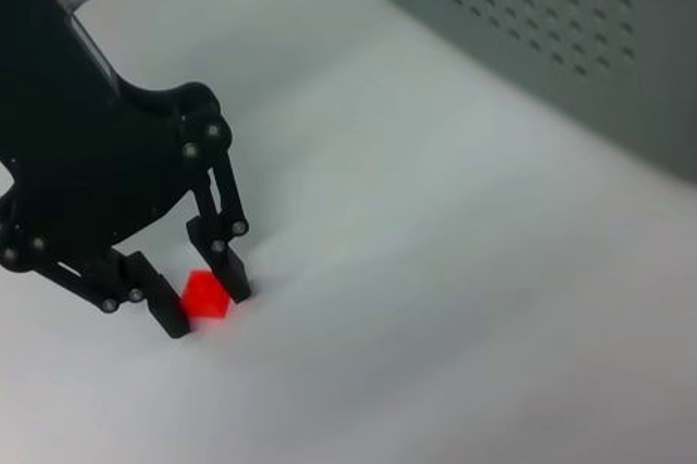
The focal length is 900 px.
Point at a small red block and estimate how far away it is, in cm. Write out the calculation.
Position in the image: (205, 299)
Edge pixels: (182, 294), (227, 294)
Apparent size = 227 - 182 = 45 px
True size ~ 1.7 cm
Distance = focal length * true size / apparent size = 900 * 1.7 / 45 = 34.0 cm
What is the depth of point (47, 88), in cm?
25.1
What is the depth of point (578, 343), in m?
0.288
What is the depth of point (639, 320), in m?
0.286
